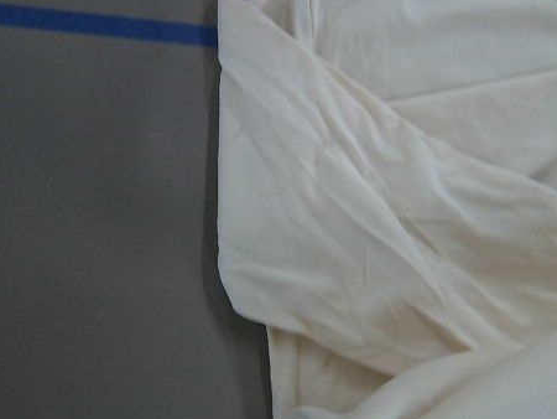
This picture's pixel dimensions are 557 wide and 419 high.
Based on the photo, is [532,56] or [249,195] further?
[532,56]

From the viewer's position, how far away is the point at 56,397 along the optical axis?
0.920ft

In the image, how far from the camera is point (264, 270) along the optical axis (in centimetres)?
27.5

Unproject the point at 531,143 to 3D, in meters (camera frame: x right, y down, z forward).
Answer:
(0.132, -0.035, 0.297)

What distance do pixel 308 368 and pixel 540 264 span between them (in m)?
0.129

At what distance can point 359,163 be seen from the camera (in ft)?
0.922

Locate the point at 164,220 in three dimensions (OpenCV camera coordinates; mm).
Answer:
(-56, 5, 283)

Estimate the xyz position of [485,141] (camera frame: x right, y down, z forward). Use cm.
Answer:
(10.7, -3.5, 29.4)

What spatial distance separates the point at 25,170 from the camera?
27.6cm

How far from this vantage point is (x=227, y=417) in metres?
0.289

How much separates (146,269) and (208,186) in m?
0.050

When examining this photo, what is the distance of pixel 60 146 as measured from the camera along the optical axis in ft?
0.908

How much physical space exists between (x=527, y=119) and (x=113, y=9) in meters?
0.217

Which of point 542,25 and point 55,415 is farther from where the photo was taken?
point 542,25

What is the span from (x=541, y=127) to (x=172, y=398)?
234 millimetres

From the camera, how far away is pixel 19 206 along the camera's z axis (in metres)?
0.276

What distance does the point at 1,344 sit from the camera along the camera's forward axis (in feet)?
0.910

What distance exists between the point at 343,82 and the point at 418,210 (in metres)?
0.074

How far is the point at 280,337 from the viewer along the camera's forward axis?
286mm

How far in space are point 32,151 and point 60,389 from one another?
11.4 centimetres

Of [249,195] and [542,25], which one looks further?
[542,25]
